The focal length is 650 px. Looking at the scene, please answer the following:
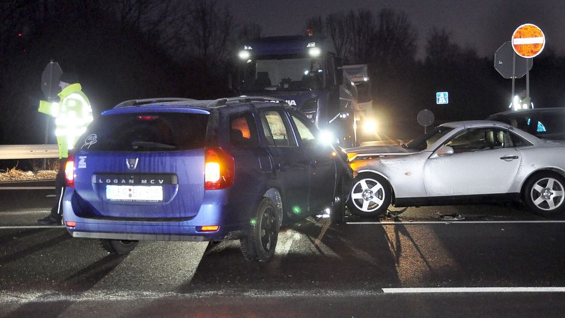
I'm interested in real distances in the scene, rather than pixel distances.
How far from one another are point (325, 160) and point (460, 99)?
73390 millimetres

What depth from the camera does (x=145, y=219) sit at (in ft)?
19.6

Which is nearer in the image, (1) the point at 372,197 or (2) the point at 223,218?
(2) the point at 223,218

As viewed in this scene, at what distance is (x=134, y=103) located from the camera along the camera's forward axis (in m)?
6.97

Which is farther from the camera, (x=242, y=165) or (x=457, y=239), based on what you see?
(x=457, y=239)

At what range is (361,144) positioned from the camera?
2486 cm

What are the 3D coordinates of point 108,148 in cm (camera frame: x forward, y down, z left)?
(625, -10, 166)

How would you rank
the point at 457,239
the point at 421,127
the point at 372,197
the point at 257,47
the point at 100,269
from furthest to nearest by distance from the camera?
the point at 421,127
the point at 257,47
the point at 372,197
the point at 457,239
the point at 100,269

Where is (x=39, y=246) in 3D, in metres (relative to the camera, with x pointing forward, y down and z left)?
(7.71, 1.03, 2.87)

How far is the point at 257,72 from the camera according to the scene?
15859 mm

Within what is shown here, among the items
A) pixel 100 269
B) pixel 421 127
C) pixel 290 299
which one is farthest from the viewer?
pixel 421 127

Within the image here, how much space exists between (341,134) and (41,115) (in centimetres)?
1976

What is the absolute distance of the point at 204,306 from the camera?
521 cm

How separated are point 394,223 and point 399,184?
705mm

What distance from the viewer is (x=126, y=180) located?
19.8 feet

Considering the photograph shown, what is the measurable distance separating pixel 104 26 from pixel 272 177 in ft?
114

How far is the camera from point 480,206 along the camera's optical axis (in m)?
10.7

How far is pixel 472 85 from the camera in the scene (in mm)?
77500

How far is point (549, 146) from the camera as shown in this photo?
31.4ft

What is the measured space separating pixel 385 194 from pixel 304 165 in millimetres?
2509

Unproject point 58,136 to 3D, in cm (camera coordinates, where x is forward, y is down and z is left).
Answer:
(1149, -39, 393)

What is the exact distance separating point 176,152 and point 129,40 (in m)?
38.5

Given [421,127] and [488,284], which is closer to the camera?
[488,284]
